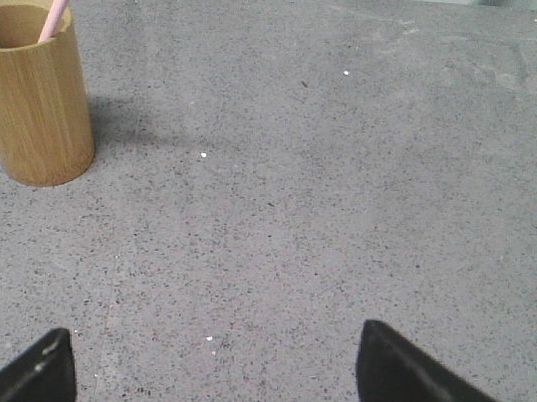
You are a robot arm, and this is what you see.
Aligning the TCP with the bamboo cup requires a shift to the left.
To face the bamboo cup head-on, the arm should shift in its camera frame up.
